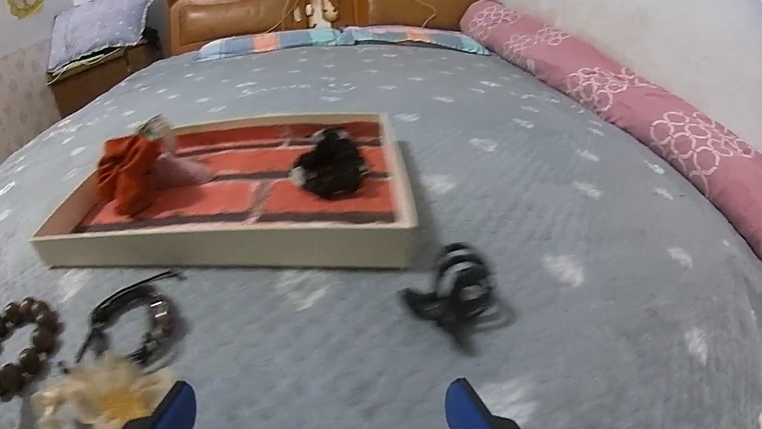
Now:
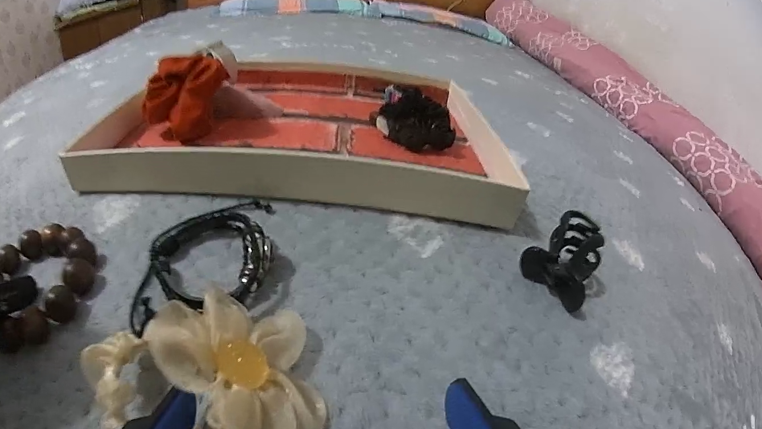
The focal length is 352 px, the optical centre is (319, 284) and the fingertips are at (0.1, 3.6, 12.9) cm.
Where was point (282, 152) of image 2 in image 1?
[192, 226]
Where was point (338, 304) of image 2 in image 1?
[213, 358]
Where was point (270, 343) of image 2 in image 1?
[148, 392]
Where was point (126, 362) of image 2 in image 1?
[61, 403]
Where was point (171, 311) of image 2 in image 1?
[78, 369]
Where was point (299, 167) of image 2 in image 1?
[203, 239]
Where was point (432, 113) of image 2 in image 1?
[342, 157]
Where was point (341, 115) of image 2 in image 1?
[267, 170]
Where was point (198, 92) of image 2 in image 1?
[132, 173]
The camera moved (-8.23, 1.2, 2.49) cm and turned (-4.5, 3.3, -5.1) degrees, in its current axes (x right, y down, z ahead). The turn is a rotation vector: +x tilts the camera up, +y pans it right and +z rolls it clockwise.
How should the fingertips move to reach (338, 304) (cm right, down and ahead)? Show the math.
Same point in image 1: (213, 358)
Lens distortion: small
Corrected for the turn = (213, 358) rotated by (4.5, -3.3, 5.1) degrees = (187, 320)
Disparity in x = 187 - 338 = -151 px
Pixels from centre = 187 - 319 = -132 px
Depth = (focal length * move right - pixels from centre * move ahead) / disparity = (352 * (-8.23) - (-132) * 2.49) / (-151) = (-2896.96 - (-328.68)) / (-151) = -2568.28 / (-151) = 17.0 cm
Right of the camera = (x - centre x) * depth / focal length = (338 - 319) * 17.0 / 352 = 0.9 cm
Down from the camera = (y - centre y) * depth / focal length = (304 - 284) * 17.0 / 352 = 1.0 cm
From the fingertips = (right, down, depth) - fingertips = (0.9, 1.0, 17.0) - (0.1, 3.6, 12.9) = (0.8, -2.6, 4.1) cm
Between the fingers? no
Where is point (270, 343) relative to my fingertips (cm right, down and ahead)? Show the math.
Same point in image 1: (148, 392)
Lens distortion: too large to triangulate
Depth ≈ 12.8 cm
Right of the camera = (x - centre x) * depth / focal length = (270 - 319) * 12.8 / 352 = -1.8 cm
Down from the camera = (y - centre y) * depth / focal length = (343 - 284) * 12.8 / 352 = 2.1 cm
From the fingertips = (right, down, depth) - fingertips = (-1.8, 2.1, 12.8) - (0.1, 3.6, 12.9) = (-1.9, -1.5, -0.1) cm
Between the fingers? maybe
